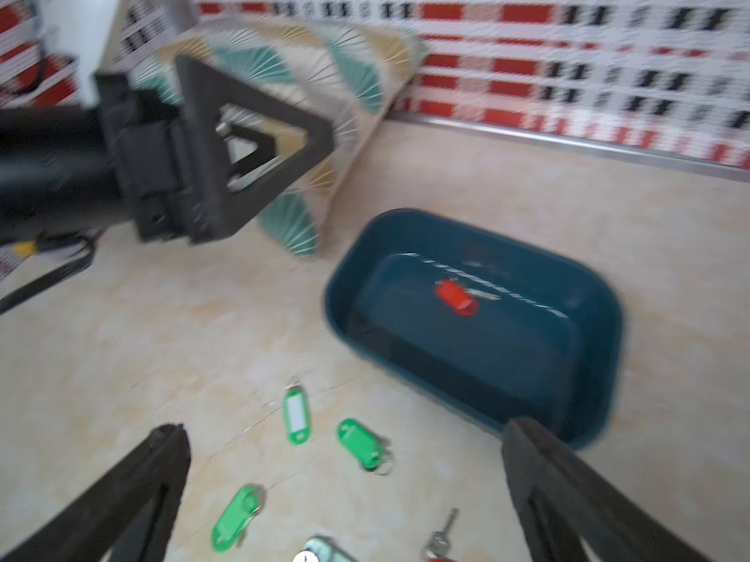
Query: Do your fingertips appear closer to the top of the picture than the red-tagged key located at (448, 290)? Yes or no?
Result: No.
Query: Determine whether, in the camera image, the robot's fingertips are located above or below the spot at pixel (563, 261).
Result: Below.
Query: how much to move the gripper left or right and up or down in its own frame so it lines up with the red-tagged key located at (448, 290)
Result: 118 mm right, 119 mm down.
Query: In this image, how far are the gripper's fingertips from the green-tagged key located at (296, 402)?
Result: 268 mm.
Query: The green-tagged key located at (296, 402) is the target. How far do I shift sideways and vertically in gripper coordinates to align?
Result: 48 mm left, 190 mm down.
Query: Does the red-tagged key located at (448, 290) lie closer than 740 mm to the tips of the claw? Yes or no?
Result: Yes.
